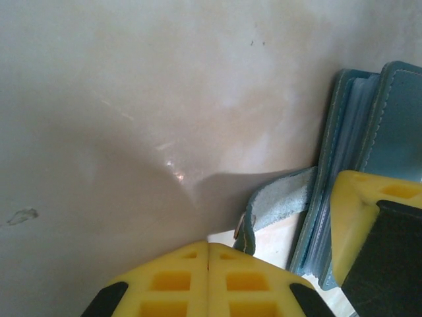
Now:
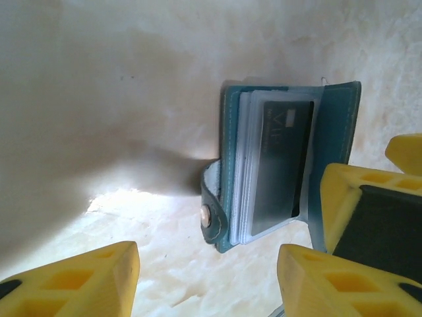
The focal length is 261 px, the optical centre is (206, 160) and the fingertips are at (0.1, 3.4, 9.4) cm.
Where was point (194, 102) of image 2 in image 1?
[318, 86]
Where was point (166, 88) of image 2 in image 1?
[294, 63]
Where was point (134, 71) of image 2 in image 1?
[267, 35]
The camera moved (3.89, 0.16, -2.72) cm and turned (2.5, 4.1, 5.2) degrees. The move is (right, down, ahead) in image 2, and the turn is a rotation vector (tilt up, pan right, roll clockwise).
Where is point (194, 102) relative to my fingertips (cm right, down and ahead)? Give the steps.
In image 1: (318, 86)
Lens distortion: small
Without the rotation = (318, 86) rotated by (-2.5, -4.1, -5.2) degrees = (289, 91)
Parallax in x = 289 - 194 = 95 px
Pixels from centre = 289 - 206 = 83 px
Depth = (focal length · move right - pixels from centre · move ahead) / parallax = (261 · 3.89 - 83 · (-2.72)) / 95 = (1015.29 - (-225.76)) / 95 = 1241.05 / 95 = 13.1 cm
Right of the camera = (x - centre x) · depth / focal length = (194 - 206) · 13.1 / 261 = -0.6 cm
Down from the camera = (y - centre y) · depth / focal length = (102 - 160) · 13.1 / 261 = -2.9 cm
From the fingertips = (right, down, depth) - fingertips = (-0.6, -2.9, 13.1) - (0.1, 3.4, 9.4) = (-0.7, -6.3, 3.7) cm
Between the fingers? no
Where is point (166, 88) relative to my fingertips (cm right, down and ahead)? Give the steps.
In image 1: (294, 63)
Lens distortion: small
Without the rotation = (294, 63) rotated by (-2.5, -4.1, -5.2) degrees = (264, 71)
Parallax in x = 264 - 166 = 98 px
Pixels from centre = 264 - 206 = 58 px
Depth = (focal length · move right - pixels from centre · move ahead) / parallax = (261 · 3.89 - 58 · (-2.72)) / 98 = (1015.29 - (-157.76)) / 98 = 1173.05 / 98 = 12.0 cm
Right of the camera = (x - centre x) · depth / focal length = (166 - 206) · 12.0 / 261 = -1.8 cm
Down from the camera = (y - centre y) · depth / focal length = (88 - 160) · 12.0 / 261 = -3.3 cm
From the fingertips = (right, down, depth) - fingertips = (-1.8, -3.3, 12.0) - (0.1, 3.4, 9.4) = (-1.9, -6.7, 2.6) cm
Between the fingers? no
